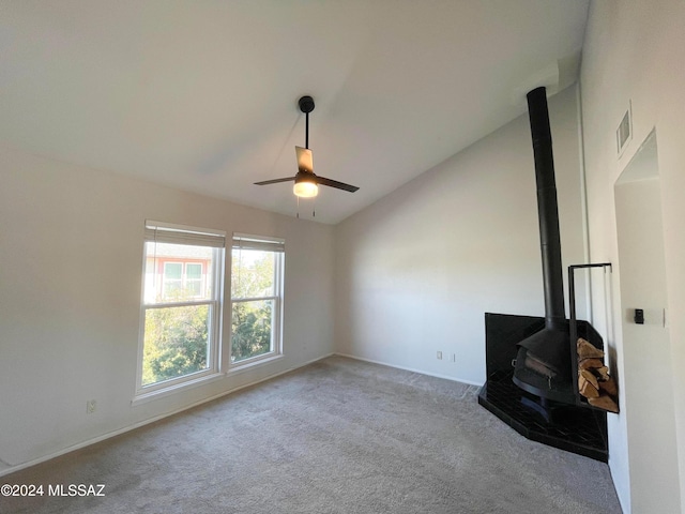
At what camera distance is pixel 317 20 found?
1976 mm

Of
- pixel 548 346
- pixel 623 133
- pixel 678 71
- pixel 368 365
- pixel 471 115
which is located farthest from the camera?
pixel 368 365

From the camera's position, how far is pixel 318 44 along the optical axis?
2145 millimetres

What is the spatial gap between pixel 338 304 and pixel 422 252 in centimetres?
189

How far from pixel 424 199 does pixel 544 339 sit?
245 cm

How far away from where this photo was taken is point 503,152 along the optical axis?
371 centimetres

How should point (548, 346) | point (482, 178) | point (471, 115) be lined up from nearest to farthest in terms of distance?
point (548, 346) < point (471, 115) < point (482, 178)

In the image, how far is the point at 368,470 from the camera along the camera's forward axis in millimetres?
2164

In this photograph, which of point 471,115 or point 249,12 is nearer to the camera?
point 249,12

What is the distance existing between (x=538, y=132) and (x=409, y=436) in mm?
3240

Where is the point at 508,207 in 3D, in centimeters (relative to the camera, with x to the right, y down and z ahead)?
(213, -64, 364)

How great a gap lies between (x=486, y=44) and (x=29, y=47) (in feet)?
10.3

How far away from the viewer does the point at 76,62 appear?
1.76m

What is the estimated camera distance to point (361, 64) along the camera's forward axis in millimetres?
2393

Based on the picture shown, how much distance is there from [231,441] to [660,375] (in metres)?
3.04

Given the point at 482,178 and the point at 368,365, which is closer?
the point at 482,178

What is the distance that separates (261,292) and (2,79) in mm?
3038

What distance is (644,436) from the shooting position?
5.13 ft

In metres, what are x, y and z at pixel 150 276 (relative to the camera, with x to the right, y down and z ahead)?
(-1.98, 0.20, 2.94)

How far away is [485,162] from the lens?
12.6 ft

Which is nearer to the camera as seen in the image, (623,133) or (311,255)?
(623,133)

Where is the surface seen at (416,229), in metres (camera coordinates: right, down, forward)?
(1.15, -0.42, 4.42)

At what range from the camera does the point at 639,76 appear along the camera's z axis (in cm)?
128
